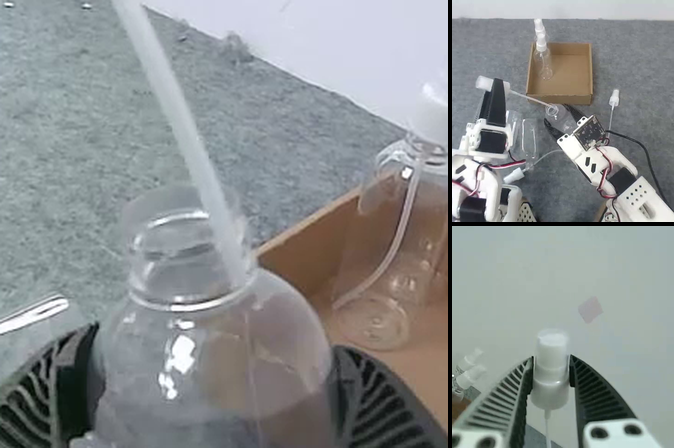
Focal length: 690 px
From the viewpoint of this photo, point (370, 299) is 33.9 centimeters away.
Comparing point (107, 266) with point (288, 212), the nearer to the camera is point (107, 266).
From the lens, point (220, 81) is about 53.5 centimeters away.
Between point (55, 313) and point (181, 366), the one that lies farther from the camera is point (55, 313).
In this image, the depth of point (198, 84) is roughly 52.6 centimeters.
The distance from point (220, 81) to point (55, 313) is 27.3 centimeters.
